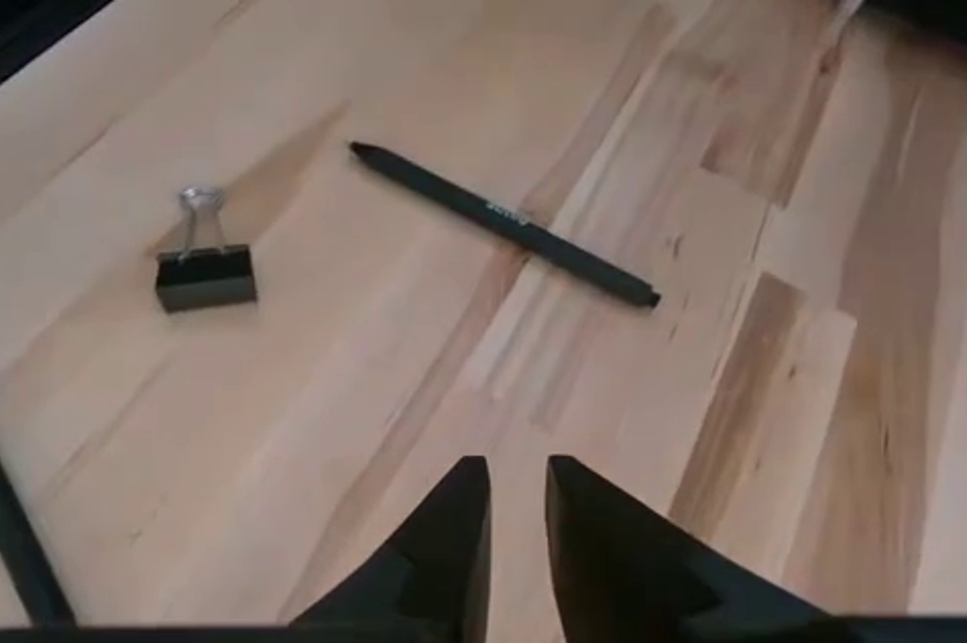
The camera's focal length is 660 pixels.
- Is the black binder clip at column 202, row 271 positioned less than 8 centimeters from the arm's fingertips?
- No
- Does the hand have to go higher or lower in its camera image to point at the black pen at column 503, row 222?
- Up
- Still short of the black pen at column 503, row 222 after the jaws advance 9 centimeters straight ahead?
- Yes
